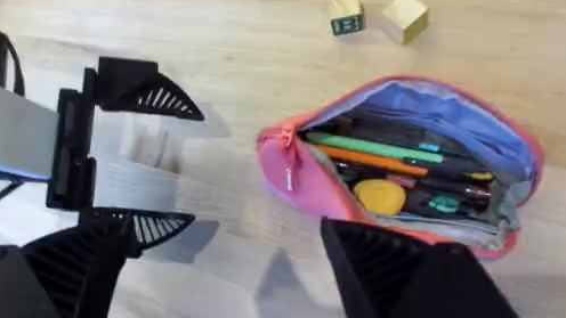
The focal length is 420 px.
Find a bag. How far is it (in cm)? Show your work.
Pixel: (417, 102)
Endpoints: (279, 122), (536, 188)
Size in pixels = sqrt((536 - 279)^2 + (188 - 122)^2) = 265 px
True size: about 19.7 cm
Distance = focal length * true size / size in pixels = 420 * 19.7 / 265 = 31.2 cm
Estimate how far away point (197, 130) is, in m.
0.48
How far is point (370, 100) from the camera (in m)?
0.34
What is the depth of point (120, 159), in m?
0.51
